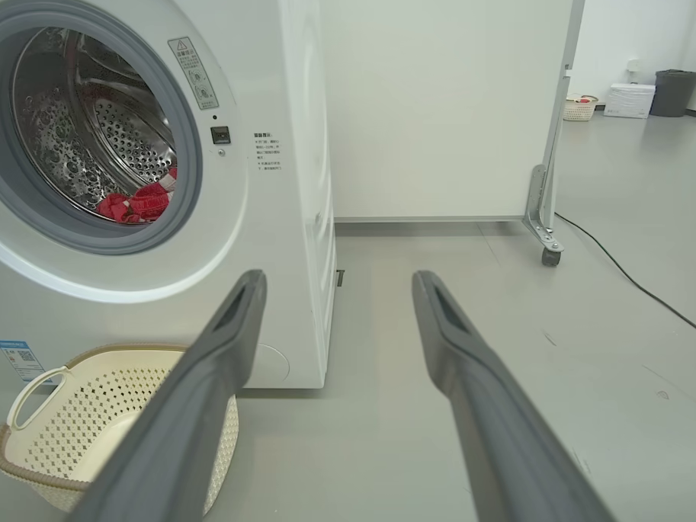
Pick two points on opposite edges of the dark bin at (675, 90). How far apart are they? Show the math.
Actual size ≈ 30.2 cm
Edges: (672, 117), (679, 70)
Apparent size = √((679 − 672)² + (117 − 70)²) = 48 px
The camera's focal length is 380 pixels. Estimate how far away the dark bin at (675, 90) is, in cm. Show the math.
Depth = focal length × actual size ÷ apparent size = 380 × 30.2 ÷ 48 = 239.1 cm
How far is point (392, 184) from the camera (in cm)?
110.3
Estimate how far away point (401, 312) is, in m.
0.895
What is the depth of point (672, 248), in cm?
107.8
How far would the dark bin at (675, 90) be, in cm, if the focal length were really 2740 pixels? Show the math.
Depth = focal length × actual size ÷ apparent size = 2740 × 30.2 ÷ 48 = 1723.9 cm
